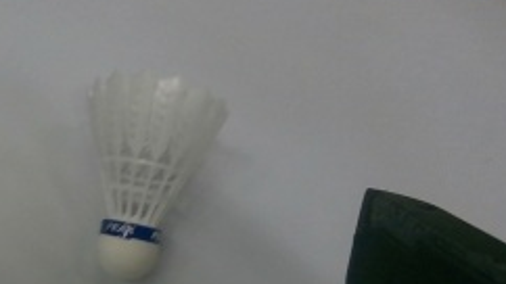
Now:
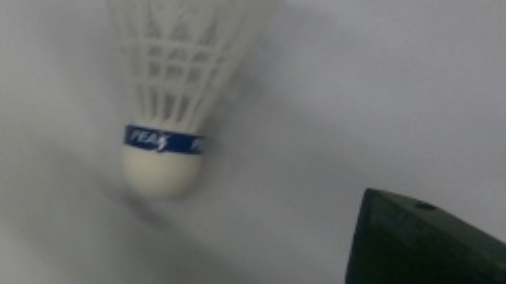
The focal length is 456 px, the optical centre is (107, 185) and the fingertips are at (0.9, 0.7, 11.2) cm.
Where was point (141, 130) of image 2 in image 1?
[114, 222]
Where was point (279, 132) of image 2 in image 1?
[218, 235]
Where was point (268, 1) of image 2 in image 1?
[206, 138]
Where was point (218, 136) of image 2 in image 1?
[171, 236]
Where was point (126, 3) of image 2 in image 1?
[107, 132]
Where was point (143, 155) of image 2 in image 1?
[114, 241]
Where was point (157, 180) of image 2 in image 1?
[125, 261]
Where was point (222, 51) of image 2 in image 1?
[175, 169]
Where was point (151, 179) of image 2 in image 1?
[120, 260]
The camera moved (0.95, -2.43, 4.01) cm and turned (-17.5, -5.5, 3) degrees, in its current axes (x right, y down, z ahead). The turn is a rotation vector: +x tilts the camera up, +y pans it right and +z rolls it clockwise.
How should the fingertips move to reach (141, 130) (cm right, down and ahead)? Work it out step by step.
In image 1: (114, 222)
Lens distortion: small
Corrected for the turn = (114, 222) rotated by (17.5, 5.5, -3) degrees = (157, 79)
Parallax in y = 79 − 130 = -51 px
Pixels from centre = 79 − 185 = -106 px
Depth = (focal length × move down − pixels from centre × move ahead) ÷ parallax = (456 × (-2.43) − (-106) × 4.01) ÷ (-51) = (-1108.08 − (-425.06)) ÷ (-51) = -683.02 ÷ (-51) = 13.4 cm
Right of the camera = (x − centre x) × depth ÷ focal length = (141 − 107) × 13.4 ÷ 456 = 1.0 cm
Down from the camera = (y − centre y) × depth ÷ focal length = (130 − 185) × 13.4 ÷ 456 = -1.6 cm
Offset = (right, down, depth) − fingertips = (1.0, -1.6, 13.4) − (0.9, 0.7, 11.2) = (0.1, -2.3, 2.2) cm
Would closing now pinch that exact spot? no
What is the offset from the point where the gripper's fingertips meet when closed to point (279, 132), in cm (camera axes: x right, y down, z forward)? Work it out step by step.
In image 1: (218, 235)
Lens distortion: small
Corrected for the turn = (218, 235) rotated by (17.5, 5.5, -3) degrees = (267, 86)
Parallax in y = 86 − 132 = -46 px
Pixels from centre = 86 − 185 = -99 px
Depth = (focal length × move down − pixels from centre × move ahead) ÷ parallax = (456 × (-2.43) − (-99) × 4.01) ÷ (-46) = (-1108.08 − (-396.99)) ÷ (-46) = -711.09 ÷ (-46) = 15.5 cm
Right of the camera = (x − centre x) × depth ÷ focal length = (279 − 107) × 15.5 ÷ 456 = 5.8 cm
Down from the camera = (y − centre y) × depth ÷ focal length = (132 − 185) × 15.5 ÷ 456 = -1.8 cm
Offset = (right, down, depth) − fingertips = (5.8, -1.8, 15.5) − (0.9, 0.7, 11.2) = (4.9, -2.5, 4.3) cm
Would closing now pinch that exact spot? no
